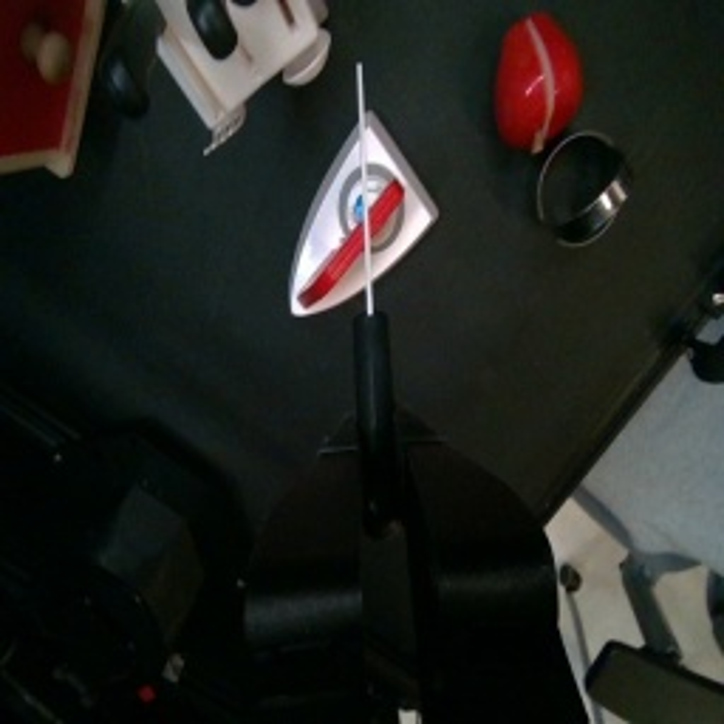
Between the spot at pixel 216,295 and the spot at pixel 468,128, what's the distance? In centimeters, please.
22.0 cm.

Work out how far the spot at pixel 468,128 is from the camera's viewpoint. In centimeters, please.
31.8 cm.

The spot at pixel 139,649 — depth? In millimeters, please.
373 mm.

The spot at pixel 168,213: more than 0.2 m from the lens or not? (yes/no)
Yes.

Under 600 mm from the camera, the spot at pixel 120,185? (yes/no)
Yes.

